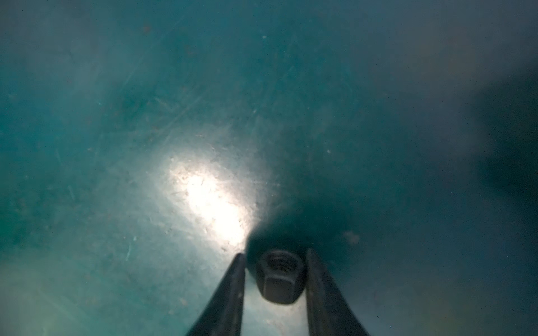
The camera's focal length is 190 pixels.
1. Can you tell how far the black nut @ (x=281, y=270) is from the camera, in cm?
Approximately 8.3 centimeters.
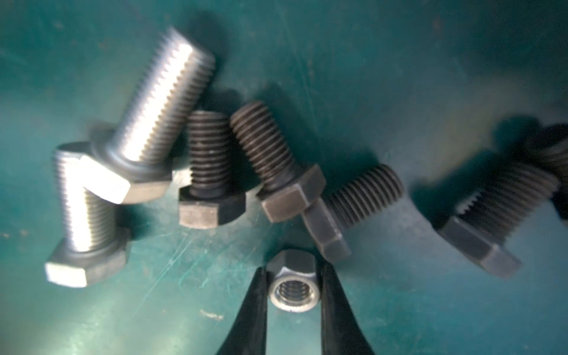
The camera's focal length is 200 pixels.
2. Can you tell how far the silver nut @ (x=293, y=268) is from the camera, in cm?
Approximately 8.4 centimeters.
